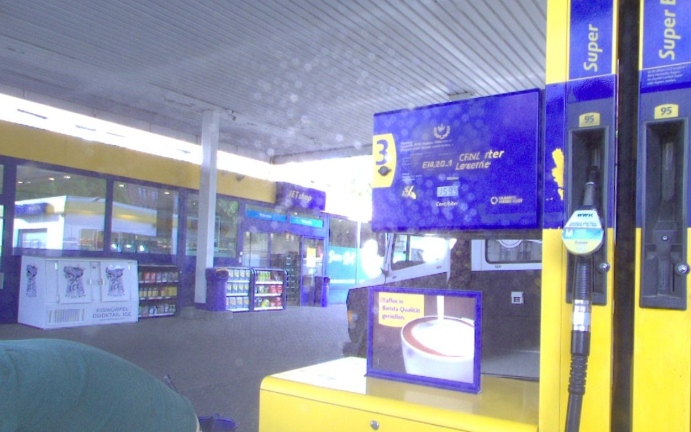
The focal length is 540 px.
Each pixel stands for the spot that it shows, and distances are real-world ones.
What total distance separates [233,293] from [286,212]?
322 cm

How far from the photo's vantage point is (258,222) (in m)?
15.1

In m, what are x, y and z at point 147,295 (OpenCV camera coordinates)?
(-4.19, 1.63, 11.58)

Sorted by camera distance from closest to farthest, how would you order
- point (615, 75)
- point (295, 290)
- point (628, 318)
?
point (615, 75) → point (628, 318) → point (295, 290)

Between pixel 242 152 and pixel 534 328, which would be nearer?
pixel 534 328

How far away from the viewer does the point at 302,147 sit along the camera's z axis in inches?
641

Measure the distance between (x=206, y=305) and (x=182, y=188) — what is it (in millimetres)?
2760

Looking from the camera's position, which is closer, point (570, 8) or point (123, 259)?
point (570, 8)

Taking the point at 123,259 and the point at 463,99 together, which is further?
the point at 123,259

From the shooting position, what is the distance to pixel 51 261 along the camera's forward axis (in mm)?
9660

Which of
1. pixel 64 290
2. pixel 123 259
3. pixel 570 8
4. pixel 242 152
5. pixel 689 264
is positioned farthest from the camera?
pixel 242 152

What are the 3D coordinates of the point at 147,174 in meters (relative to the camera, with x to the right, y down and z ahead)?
(-4.34, -0.85, 12.15)

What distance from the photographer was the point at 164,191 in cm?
1366

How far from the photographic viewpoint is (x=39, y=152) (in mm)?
10317

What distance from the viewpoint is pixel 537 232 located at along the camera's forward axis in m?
1.41

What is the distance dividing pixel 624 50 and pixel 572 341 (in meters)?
4.22

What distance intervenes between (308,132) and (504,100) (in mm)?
13395

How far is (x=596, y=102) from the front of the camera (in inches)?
53.8

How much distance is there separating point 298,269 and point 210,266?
23.7 ft

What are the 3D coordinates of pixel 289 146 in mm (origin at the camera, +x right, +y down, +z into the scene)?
(-1650, -1947, 16305)

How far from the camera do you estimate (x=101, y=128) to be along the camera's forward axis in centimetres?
5094

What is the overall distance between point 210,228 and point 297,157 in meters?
5.43

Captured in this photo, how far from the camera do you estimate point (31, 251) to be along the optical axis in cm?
1022
